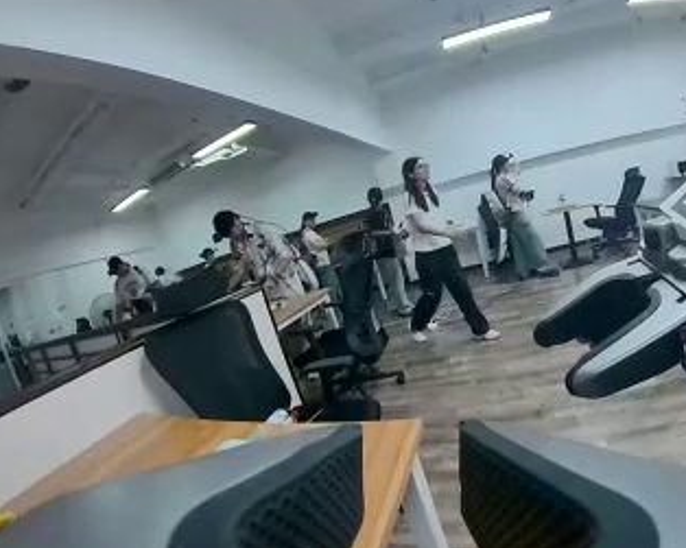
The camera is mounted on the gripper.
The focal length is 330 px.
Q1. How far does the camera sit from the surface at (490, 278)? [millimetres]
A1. 4016

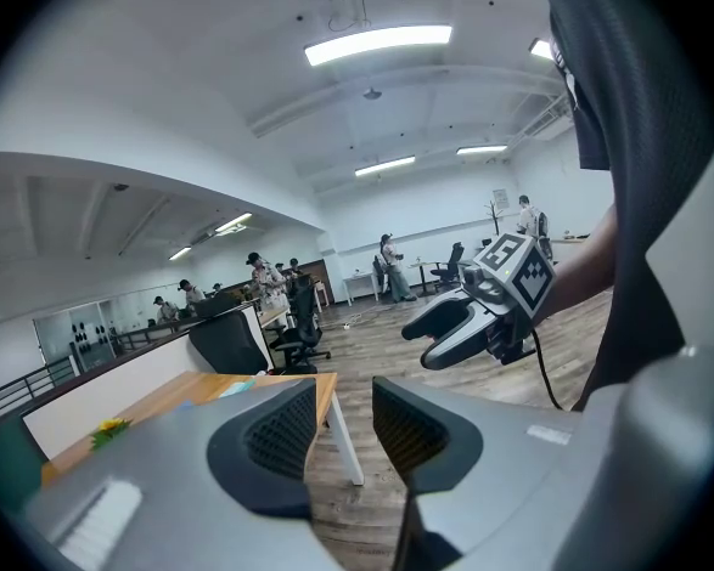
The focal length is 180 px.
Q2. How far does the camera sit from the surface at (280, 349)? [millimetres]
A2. 1360

